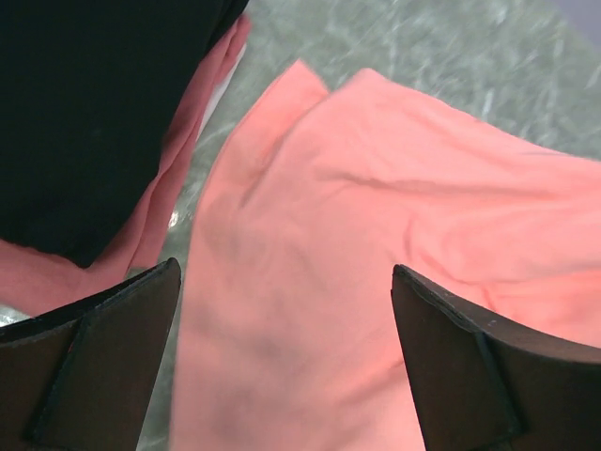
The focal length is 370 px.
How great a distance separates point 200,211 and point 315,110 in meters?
0.122

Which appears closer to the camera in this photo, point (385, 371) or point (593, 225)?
point (385, 371)

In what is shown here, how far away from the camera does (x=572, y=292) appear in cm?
36.8

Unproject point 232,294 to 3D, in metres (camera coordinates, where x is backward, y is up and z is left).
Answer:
(-0.261, -0.047, 0.047)

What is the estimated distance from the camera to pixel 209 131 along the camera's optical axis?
26.7 centimetres

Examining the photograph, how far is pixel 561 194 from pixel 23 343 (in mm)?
448

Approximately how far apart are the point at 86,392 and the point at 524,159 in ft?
1.338

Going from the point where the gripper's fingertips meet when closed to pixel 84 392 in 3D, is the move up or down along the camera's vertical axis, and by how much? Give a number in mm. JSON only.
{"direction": "down", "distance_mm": 21}

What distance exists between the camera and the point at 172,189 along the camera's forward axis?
211 millimetres

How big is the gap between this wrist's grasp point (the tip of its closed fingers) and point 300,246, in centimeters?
13.3

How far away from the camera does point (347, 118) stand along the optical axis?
307 millimetres

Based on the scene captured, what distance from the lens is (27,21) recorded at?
0.144 m

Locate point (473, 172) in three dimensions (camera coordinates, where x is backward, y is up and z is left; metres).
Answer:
(-0.346, 0.053, -0.165)

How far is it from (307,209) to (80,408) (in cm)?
21.9

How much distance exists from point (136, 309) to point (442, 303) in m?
0.090

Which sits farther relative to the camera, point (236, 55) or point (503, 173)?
point (503, 173)

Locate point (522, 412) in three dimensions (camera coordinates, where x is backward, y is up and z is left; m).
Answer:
(-0.062, -0.032, -0.038)

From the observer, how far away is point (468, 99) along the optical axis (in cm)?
37.6

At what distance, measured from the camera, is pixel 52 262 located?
0.169 m

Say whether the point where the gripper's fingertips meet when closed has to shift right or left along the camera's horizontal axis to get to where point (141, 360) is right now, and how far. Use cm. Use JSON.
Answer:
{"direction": "left", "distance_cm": 4.4}

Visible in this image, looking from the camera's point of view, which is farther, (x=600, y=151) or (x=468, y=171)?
(x=600, y=151)

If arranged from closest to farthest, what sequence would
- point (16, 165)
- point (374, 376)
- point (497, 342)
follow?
point (497, 342)
point (16, 165)
point (374, 376)

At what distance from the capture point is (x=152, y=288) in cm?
12.2

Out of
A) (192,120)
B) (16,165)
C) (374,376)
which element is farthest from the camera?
(374,376)

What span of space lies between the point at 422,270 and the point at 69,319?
28.6 cm

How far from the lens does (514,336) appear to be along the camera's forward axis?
0.254 ft

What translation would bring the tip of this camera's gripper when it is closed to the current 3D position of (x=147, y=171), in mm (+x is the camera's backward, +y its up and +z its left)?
(-10, 42, 60)
